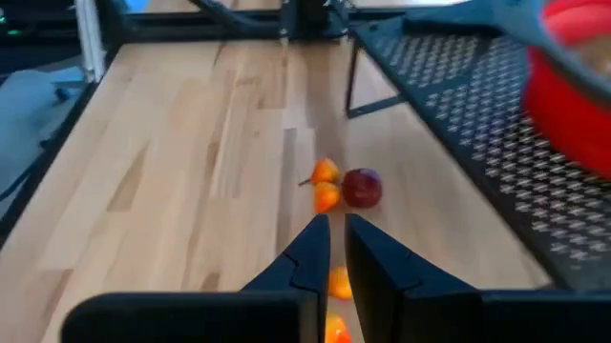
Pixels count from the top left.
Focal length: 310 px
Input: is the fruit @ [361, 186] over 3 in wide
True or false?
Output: False
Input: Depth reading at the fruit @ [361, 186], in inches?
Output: 13.5 in
